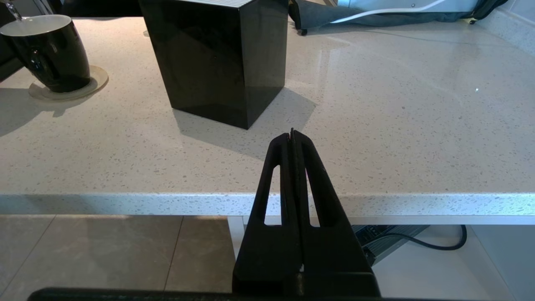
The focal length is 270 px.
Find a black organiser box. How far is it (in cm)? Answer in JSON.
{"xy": [218, 38], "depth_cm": 27.7}
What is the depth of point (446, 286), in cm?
93.1
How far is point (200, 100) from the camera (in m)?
0.353
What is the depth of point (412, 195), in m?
0.278
